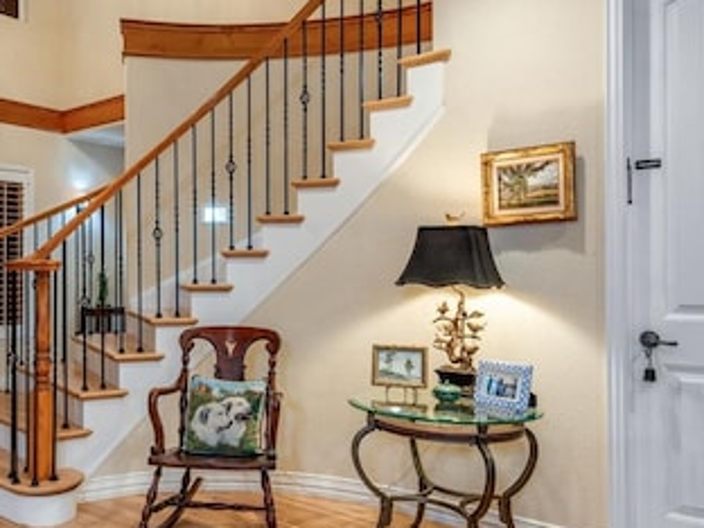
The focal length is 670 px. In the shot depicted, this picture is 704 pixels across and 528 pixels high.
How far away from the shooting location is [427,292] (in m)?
3.48

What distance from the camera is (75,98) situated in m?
7.31

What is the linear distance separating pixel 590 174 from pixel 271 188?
7.82 feet

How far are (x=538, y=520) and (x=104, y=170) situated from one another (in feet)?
21.2

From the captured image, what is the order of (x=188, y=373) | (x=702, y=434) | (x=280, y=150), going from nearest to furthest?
1. (x=702, y=434)
2. (x=188, y=373)
3. (x=280, y=150)

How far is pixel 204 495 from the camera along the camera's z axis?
12.0ft

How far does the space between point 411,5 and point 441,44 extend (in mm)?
1204

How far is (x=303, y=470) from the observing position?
377 cm

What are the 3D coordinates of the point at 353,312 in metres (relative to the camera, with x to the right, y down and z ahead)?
(-0.02, 0.26, 3.66)

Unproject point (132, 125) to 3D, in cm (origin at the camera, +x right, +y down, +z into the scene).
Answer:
(-162, -102, 471)

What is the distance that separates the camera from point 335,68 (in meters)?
4.71

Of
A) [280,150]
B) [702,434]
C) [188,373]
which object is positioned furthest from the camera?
[280,150]

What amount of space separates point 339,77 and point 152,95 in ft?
4.51

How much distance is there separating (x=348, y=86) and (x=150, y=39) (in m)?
1.49

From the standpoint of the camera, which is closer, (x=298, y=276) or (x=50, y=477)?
(x=50, y=477)

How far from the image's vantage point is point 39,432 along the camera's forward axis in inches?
123

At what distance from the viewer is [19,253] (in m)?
6.63

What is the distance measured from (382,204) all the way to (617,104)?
1156mm

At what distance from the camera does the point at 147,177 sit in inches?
193

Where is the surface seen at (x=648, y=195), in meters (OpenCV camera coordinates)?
(1.20, -0.29, 3.07)

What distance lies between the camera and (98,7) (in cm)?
714

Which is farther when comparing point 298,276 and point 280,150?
point 280,150

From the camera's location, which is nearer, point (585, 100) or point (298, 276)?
point (585, 100)
